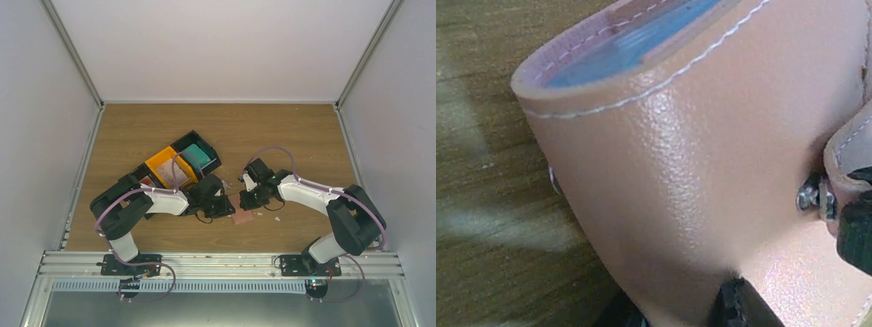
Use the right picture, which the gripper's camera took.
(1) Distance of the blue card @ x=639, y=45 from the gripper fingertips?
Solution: 5.6 cm
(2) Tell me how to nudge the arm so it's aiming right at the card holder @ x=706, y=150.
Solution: 0.3 cm right / 4.0 cm up
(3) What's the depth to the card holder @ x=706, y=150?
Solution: 7.2 cm
